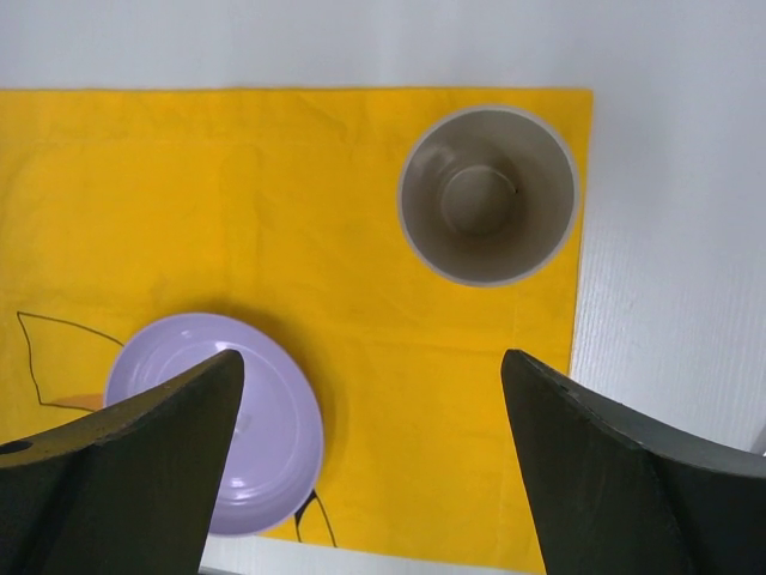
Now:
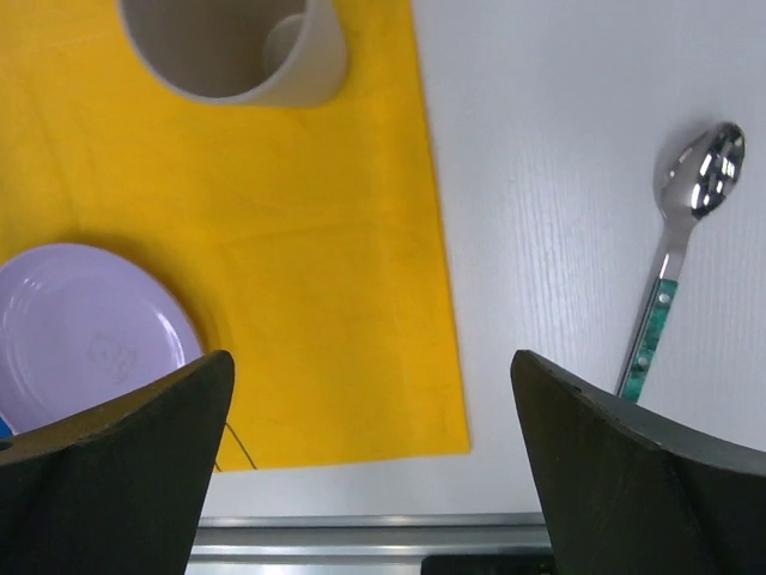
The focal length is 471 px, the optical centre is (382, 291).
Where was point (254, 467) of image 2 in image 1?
[334, 545]
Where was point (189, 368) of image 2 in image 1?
on the gripper
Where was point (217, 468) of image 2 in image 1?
[298, 537]
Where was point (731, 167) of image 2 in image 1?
out of view
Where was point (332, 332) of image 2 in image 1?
[443, 440]
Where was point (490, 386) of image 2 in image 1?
hidden
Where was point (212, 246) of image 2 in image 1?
[351, 341]
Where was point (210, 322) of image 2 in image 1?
[330, 407]
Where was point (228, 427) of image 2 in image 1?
[318, 500]
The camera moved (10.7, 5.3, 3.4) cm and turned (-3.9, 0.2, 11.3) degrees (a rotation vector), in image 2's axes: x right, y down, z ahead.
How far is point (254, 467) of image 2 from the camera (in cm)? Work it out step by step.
Match in image 1: (334, 545)
Lens distortion: small
Without the rotation = (334, 545) rotated by (3.9, -0.2, -11.3) degrees = (380, 510)
Shift in x = 380 - 254 = 126 px
Pixels from centre = 380 - 382 = -2 px
Depth = (focal length * move right - pixels from centre * move ahead) / shift = (471 * 10.7 - (-2) * 3.4) / 126 = (5039.7 - (-6.8)) / 126 = 5046.5 / 126 = 40.1 cm
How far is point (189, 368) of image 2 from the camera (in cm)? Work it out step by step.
Match in image 1: it moves with the camera, so can't triangulate
Depth: about 12.2 cm
